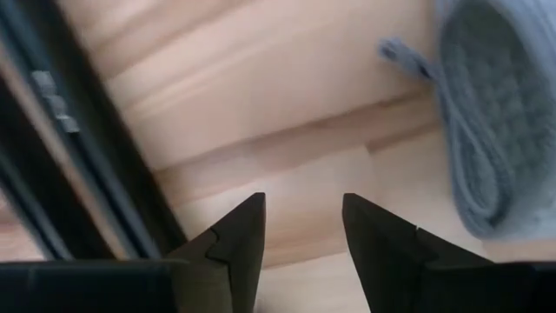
**Question:** Do you see a dark frame rail anywhere? Yes or no?
**Answer:** yes

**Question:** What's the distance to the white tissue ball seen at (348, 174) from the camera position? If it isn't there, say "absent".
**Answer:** absent

